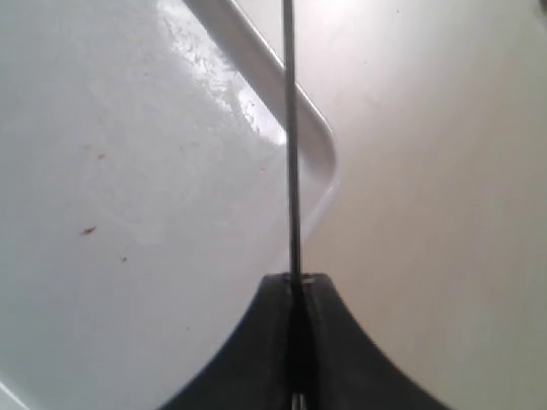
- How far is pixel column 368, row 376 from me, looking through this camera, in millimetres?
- 75 mm
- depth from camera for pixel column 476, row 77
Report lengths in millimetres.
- 402 mm
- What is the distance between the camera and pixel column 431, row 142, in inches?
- 13 in
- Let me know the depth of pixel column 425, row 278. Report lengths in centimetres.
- 29 cm
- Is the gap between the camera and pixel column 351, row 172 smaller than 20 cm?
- no
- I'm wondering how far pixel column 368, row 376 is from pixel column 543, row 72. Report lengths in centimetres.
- 52 cm
